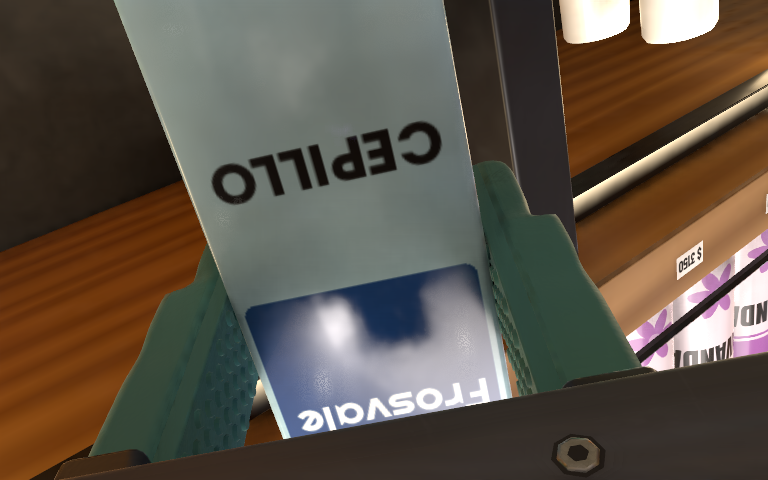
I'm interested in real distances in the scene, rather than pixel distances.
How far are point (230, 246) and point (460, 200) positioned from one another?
0.042 m

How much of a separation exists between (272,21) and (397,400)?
0.077m

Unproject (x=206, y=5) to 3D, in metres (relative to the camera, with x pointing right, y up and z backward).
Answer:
(-0.027, 0.036, -0.096)

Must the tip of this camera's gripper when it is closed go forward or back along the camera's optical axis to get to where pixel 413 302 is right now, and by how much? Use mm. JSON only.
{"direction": "back", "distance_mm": 34}

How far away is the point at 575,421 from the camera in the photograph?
61 mm

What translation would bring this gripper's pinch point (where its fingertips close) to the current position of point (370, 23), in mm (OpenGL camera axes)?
(2, 30, 56)

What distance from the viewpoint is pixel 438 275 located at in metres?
0.116

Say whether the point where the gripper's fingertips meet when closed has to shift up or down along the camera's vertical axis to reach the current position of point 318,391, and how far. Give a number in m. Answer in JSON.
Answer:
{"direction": "down", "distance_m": 0.035}

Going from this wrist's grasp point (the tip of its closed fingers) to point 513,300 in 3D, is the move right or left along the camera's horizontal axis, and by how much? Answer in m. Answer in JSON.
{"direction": "right", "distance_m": 0.025}

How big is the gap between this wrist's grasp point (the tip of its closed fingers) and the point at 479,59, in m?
0.090

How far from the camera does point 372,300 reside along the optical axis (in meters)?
0.118

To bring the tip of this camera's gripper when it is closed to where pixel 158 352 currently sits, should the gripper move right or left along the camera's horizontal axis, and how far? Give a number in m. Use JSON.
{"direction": "left", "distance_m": 0.035}

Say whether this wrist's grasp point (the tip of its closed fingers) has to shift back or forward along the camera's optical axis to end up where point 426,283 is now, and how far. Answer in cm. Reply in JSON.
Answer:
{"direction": "back", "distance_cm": 3.6}

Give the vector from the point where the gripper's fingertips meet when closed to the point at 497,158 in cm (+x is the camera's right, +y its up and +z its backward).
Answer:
(4.5, 2.6, -7.4)

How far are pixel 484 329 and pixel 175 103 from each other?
0.227ft

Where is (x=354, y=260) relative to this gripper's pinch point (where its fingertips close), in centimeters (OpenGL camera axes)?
(-0.1, -0.8, 3.8)

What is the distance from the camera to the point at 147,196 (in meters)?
0.558

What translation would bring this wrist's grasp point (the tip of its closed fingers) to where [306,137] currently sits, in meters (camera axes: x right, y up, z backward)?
(-0.009, 0.013, 0.048)

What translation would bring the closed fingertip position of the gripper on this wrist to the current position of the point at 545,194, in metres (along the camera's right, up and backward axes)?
(0.064, 0.013, -0.080)

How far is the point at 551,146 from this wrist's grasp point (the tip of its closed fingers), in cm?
10.4
